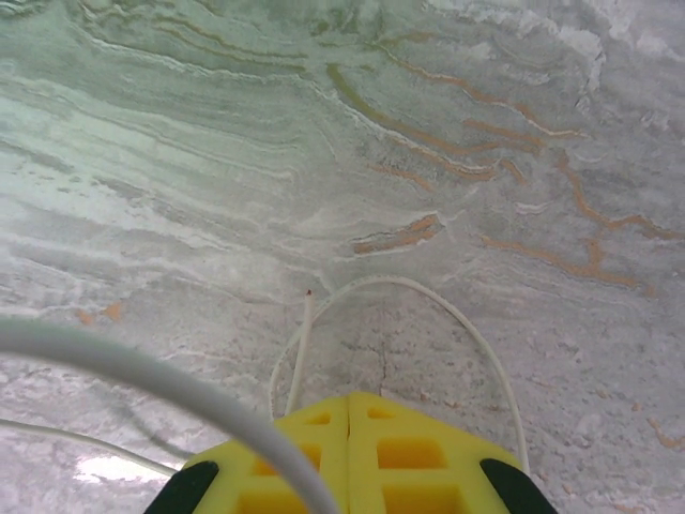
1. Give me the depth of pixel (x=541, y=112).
About 11.2 cm.
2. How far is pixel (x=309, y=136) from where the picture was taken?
Estimated at 11.1 cm.
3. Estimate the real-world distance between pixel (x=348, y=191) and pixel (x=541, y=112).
~5.6 cm
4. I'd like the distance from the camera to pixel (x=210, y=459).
Approximately 6.5 cm.
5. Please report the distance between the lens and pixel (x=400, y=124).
Depth: 11.2 cm.
